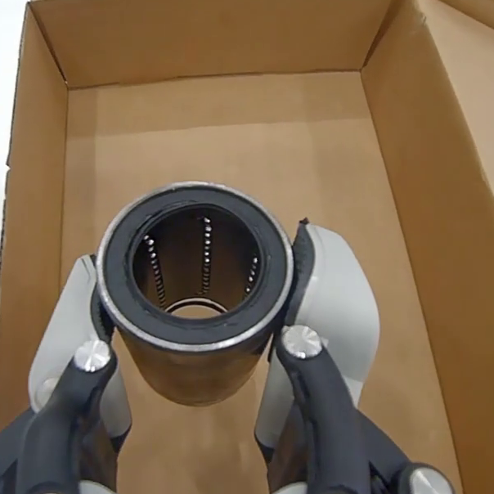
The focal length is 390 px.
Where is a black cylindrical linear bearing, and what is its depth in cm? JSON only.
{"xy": [195, 330], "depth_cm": 9.6}
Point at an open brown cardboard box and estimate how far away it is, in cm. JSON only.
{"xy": [226, 30], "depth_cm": 23.0}
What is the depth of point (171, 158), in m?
0.243
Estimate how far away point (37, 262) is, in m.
0.189
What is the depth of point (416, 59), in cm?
20.6
